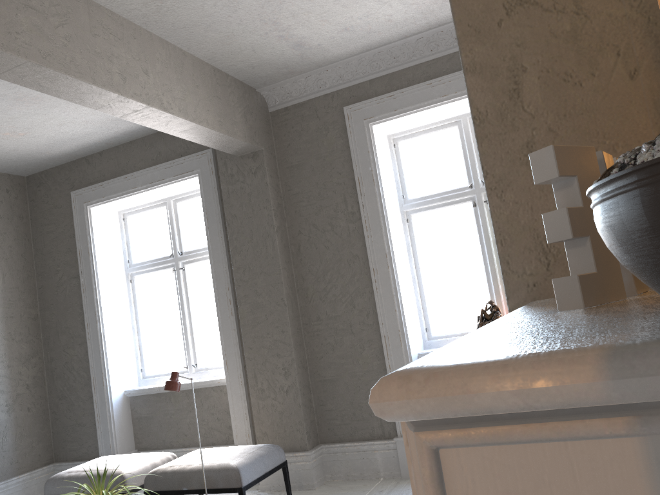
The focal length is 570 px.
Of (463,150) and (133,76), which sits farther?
(463,150)

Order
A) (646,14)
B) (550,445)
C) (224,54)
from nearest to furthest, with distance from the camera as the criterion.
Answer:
(550,445)
(646,14)
(224,54)

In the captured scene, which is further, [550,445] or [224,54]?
[224,54]

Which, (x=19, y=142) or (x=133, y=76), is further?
(x=19, y=142)

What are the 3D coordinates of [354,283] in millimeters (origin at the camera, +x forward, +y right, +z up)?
(4624, -4, -290)

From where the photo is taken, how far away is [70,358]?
579cm

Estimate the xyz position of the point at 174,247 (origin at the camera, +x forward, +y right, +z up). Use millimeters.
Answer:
(5796, -1831, 3)

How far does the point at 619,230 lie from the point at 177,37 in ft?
13.1

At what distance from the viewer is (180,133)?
4102 millimetres

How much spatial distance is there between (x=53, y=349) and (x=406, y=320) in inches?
150

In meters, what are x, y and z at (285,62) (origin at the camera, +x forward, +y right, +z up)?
(4.45, -0.54, 1.44)

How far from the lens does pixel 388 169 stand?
4.81 meters

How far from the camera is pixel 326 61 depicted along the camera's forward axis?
14.9 feet

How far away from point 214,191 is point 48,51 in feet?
7.60

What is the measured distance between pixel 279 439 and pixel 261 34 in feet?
10.2

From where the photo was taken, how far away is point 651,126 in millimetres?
805

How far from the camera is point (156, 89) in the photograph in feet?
11.9

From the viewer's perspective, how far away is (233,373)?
5.00 meters

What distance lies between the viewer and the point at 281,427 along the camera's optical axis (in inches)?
181

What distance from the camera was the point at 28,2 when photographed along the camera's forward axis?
112 inches

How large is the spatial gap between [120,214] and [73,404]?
78.2 inches

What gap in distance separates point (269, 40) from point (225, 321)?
2412mm

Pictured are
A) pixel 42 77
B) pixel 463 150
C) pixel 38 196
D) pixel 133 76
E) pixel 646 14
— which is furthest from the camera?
pixel 38 196
